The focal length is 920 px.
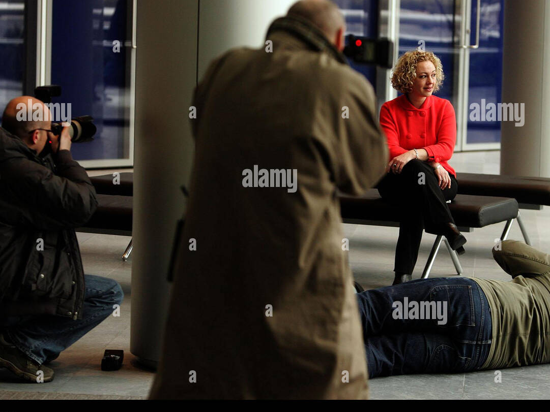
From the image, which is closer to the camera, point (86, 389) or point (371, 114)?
point (371, 114)

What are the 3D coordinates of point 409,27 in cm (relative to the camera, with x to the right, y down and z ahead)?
(199, -265, 1372)

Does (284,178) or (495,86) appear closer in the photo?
(284,178)

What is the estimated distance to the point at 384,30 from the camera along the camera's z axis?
44.2 feet

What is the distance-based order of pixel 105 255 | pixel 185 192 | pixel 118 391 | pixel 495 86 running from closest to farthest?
pixel 185 192 < pixel 118 391 < pixel 105 255 < pixel 495 86

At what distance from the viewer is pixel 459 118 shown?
14.2 metres

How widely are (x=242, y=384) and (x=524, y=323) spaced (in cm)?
194

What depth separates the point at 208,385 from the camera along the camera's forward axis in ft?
7.19

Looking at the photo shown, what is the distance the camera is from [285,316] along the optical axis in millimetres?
2110

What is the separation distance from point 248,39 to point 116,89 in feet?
25.0

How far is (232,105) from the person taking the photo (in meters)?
2.11

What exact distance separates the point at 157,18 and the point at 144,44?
0.13 m

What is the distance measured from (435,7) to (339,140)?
12.4 m

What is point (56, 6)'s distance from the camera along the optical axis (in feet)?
33.4

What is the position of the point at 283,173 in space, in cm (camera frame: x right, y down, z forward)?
(2, -7, 204)

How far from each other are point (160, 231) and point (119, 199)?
6.45ft

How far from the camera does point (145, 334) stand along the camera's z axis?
3.86 metres

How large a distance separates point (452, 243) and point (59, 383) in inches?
95.0

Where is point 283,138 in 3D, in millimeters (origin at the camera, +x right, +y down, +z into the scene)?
(19, -150, 2046)

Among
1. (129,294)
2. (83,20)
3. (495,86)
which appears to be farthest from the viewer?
(495,86)

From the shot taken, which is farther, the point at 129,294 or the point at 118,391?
the point at 129,294

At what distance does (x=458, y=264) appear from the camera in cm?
560

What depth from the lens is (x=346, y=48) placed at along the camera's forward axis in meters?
2.44
